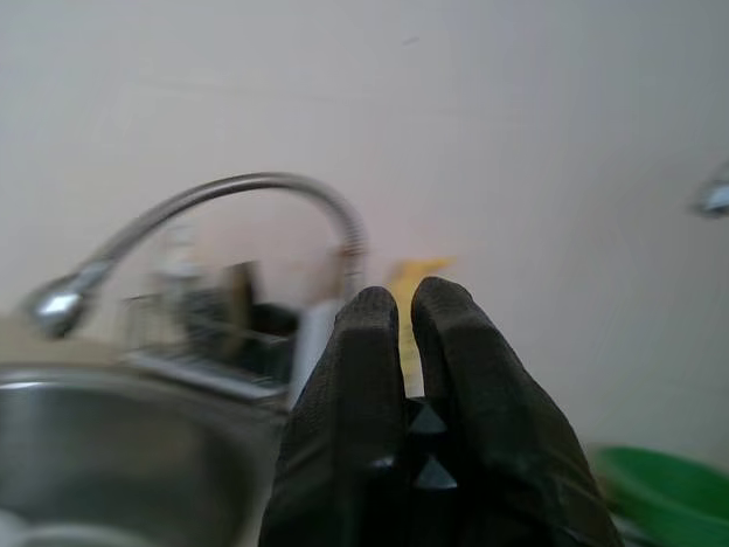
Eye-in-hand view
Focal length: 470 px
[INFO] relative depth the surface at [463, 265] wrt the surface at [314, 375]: 43.5 cm.
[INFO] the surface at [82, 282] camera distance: 35.4 cm.
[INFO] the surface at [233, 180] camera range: 40.2 cm.
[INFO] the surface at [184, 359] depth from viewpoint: 53.0 cm.
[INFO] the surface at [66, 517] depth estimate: 46.5 cm.
